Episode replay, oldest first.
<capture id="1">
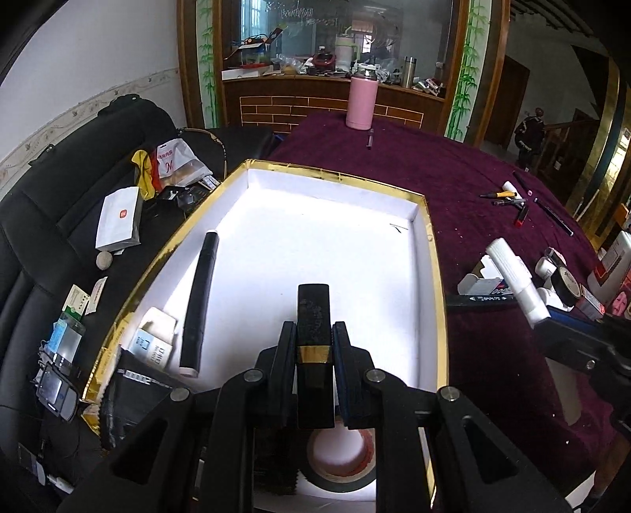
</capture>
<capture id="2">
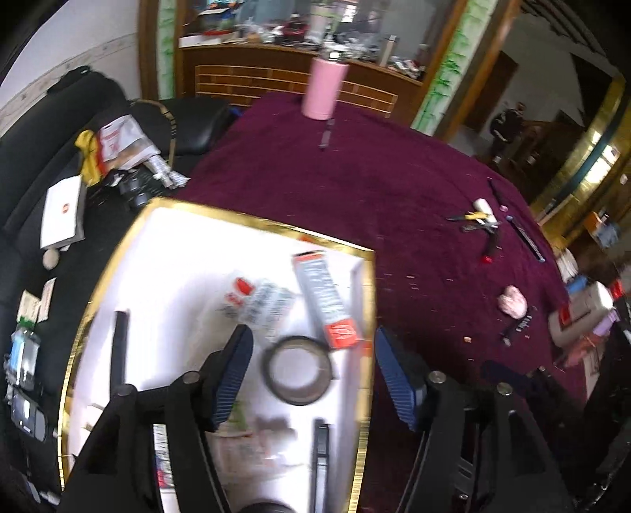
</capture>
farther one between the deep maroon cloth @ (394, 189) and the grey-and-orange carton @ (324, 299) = deep maroon cloth
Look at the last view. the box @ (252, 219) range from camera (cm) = 21.7
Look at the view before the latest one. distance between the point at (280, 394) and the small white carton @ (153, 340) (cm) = 13.3
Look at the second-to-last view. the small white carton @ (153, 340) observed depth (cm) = 14.6
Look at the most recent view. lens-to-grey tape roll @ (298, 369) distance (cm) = 19.2
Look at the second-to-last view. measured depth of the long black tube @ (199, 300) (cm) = 18.1
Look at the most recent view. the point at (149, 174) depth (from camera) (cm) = 69.4
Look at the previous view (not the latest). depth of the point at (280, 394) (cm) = 7.3
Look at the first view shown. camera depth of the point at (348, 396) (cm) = 7.2
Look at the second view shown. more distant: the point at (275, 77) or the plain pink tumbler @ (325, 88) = point at (275, 77)
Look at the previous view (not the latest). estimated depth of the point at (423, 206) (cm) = 25.5
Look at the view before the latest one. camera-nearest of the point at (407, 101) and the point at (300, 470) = point at (300, 470)
